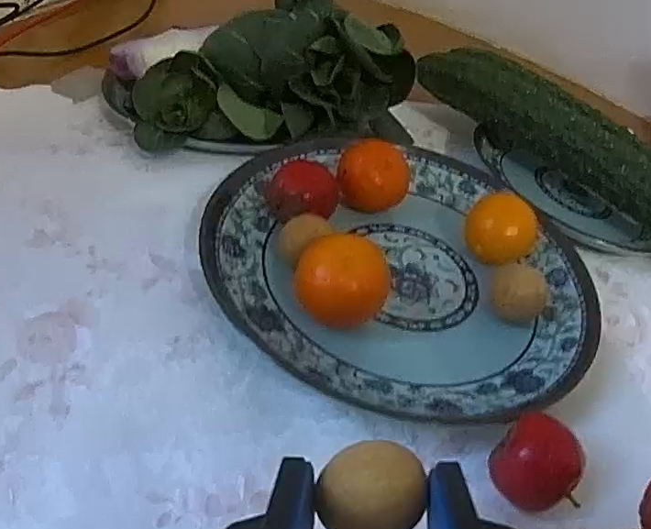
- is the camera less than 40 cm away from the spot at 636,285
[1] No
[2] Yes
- 2
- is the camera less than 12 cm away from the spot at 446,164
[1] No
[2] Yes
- 1
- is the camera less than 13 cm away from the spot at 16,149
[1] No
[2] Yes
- 1
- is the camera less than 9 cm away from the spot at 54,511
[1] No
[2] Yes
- 1
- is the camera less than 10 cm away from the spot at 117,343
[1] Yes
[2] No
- 2
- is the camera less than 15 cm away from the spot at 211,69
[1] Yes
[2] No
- 2
